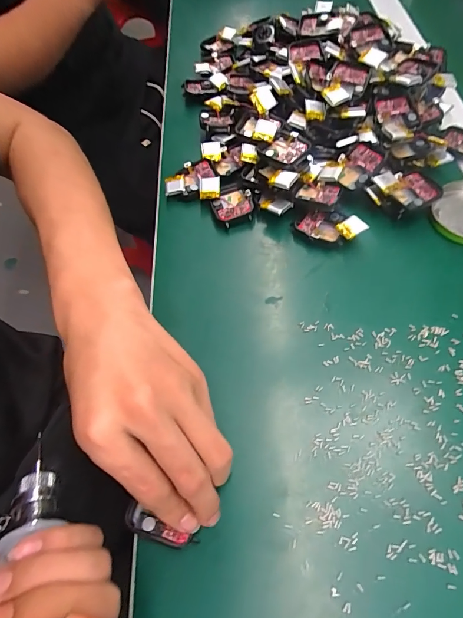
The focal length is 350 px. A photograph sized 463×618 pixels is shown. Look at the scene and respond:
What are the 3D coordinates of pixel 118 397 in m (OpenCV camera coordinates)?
(-0.054, 0.043, 0.171)

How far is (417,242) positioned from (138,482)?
281 millimetres

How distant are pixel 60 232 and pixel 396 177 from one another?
0.910ft

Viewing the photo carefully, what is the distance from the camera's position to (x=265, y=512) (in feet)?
0.698

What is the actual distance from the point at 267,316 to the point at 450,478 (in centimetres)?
15.9

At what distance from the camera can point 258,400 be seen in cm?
24.5

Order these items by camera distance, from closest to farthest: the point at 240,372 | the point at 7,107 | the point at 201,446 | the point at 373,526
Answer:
the point at 201,446
the point at 373,526
the point at 240,372
the point at 7,107

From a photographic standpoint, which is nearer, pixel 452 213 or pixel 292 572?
pixel 292 572

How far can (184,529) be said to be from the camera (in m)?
0.198

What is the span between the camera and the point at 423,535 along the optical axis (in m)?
0.198

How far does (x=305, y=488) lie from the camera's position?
216 millimetres

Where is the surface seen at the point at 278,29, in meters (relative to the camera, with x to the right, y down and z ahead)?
(0.056, -0.331, 0.419)

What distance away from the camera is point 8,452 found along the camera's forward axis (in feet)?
1.147

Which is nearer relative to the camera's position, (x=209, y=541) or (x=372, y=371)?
(x=209, y=541)

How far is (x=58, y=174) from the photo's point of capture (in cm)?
29.2

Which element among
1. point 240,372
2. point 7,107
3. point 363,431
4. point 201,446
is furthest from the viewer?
point 7,107

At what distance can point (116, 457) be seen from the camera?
168 millimetres

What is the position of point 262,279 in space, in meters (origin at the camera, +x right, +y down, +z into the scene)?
(0.026, -0.025, 0.296)

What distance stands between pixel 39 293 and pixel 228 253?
4.083 feet

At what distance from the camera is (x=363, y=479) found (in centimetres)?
21.5

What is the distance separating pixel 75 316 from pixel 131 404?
3.14 inches

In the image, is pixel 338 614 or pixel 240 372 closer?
pixel 338 614

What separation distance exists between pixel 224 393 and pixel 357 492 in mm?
104
